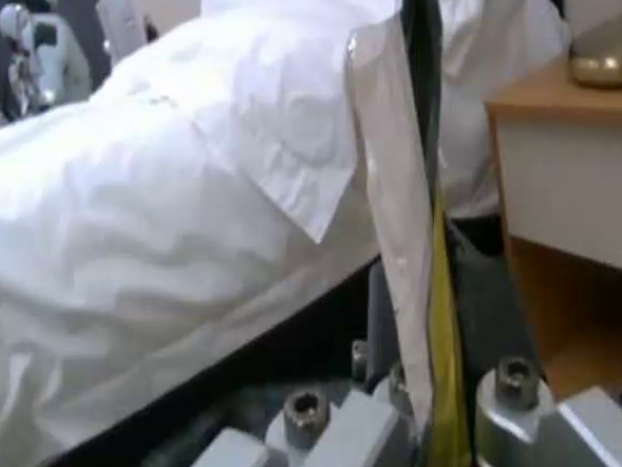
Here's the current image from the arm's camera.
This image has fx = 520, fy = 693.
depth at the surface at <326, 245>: 640mm
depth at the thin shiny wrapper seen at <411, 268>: 105mm
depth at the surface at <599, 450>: 68mm
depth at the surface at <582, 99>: 574mm
